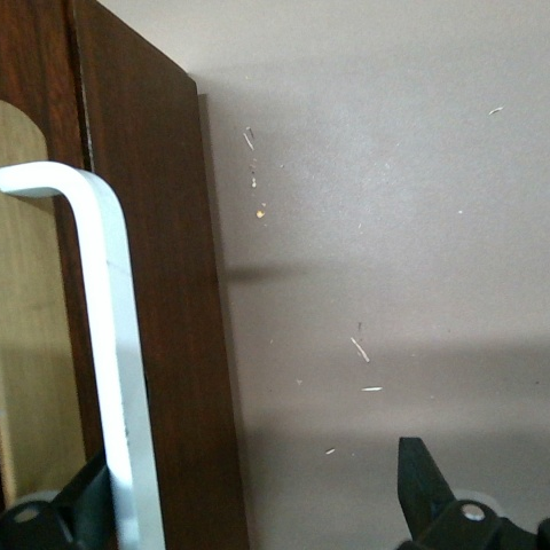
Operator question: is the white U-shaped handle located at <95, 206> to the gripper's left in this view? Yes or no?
yes
